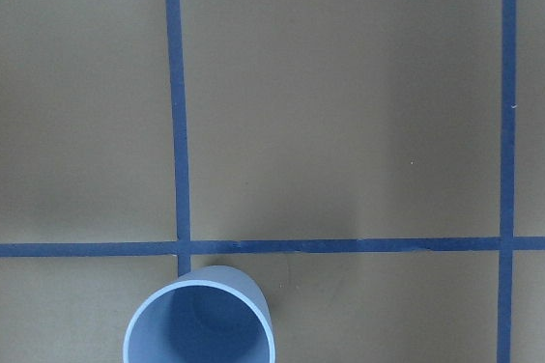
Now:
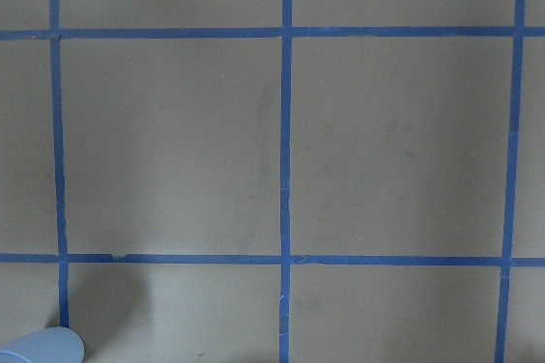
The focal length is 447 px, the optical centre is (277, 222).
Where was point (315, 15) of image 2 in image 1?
[221, 226]
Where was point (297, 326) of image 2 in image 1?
out of view
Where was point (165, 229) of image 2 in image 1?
out of view
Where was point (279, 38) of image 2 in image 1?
[173, 256]
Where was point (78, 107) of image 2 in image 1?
out of view
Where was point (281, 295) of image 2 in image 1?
out of view
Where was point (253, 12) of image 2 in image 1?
[135, 221]
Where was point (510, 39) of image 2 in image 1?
[495, 254]
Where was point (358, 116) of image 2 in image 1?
[286, 359]
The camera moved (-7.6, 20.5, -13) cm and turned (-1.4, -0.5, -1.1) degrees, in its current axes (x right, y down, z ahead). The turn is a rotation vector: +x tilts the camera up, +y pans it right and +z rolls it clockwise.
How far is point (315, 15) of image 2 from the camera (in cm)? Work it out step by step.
Same point in image 1: (221, 226)
Lens distortion: small
Corrected for the turn = (221, 226) rotated by (1.4, 0.5, 1.1) degrees = (225, 214)
Parallax in y = 214 - 15 = 199 px
Pixels from centre = 214 - 222 = -8 px
Depth = (focal length × move down - pixels from centre × move ahead) / parallax = (447 × 20.5 - (-8) × (-13)) / 199 = (9163.5 - 104) / 199 = 9059.5 / 199 = 45.5 cm
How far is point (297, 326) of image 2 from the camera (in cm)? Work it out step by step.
Same point in image 1: out of view, so can't triangulate
Depth by eye ≈ 49.2 cm
